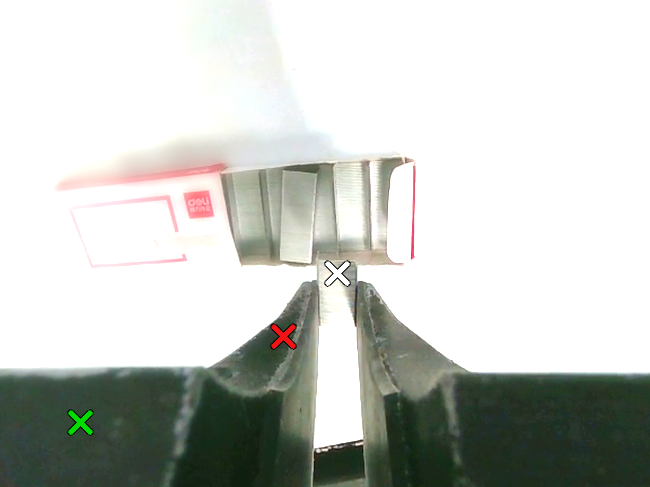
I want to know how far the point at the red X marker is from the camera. about 3.8 inches
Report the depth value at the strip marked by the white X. about 5.8 inches
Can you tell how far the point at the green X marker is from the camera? about 1.3 inches
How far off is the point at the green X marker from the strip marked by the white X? about 4.6 inches
